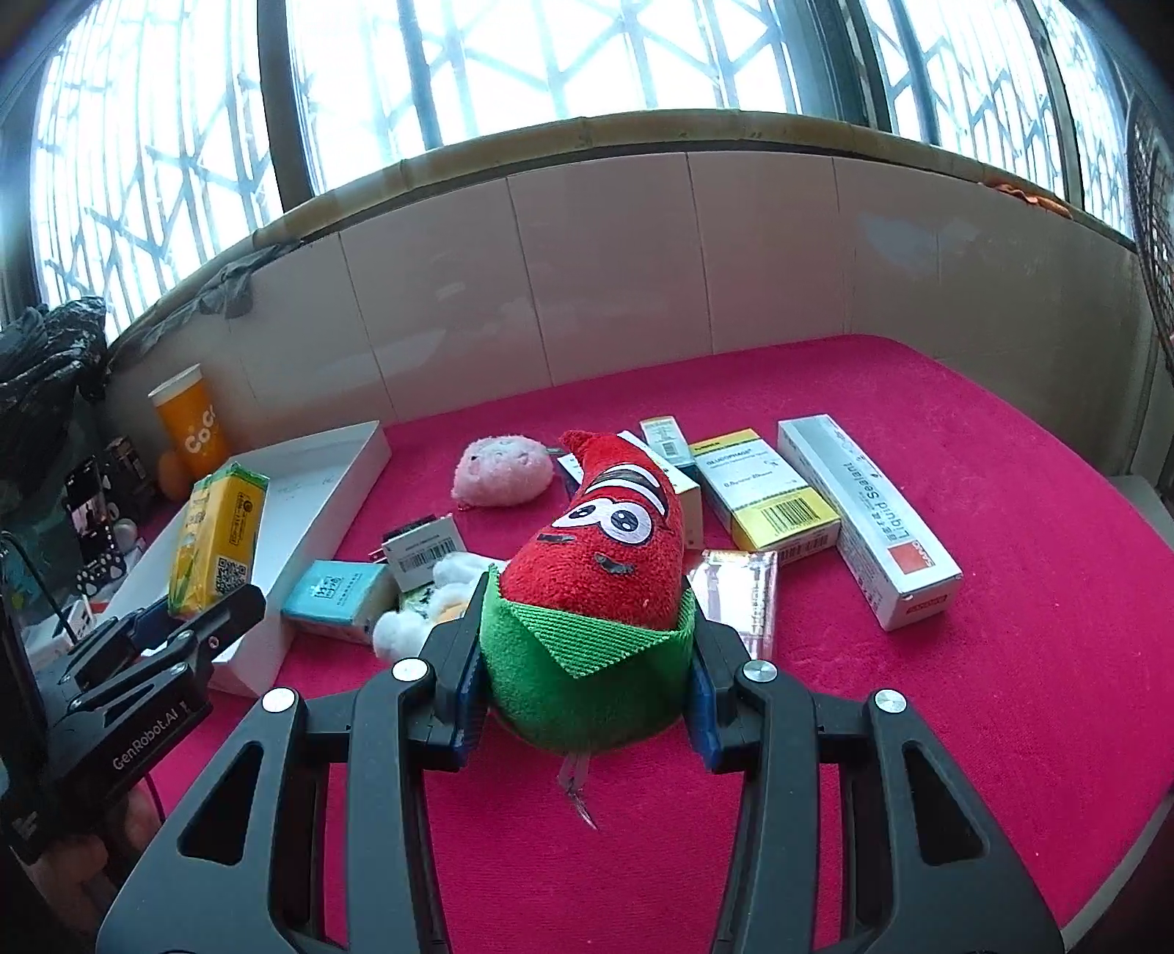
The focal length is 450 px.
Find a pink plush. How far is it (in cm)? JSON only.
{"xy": [499, 472], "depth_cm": 30.9}
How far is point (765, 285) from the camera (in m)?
0.468
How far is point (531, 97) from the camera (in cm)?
51.0
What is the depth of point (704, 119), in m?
0.394
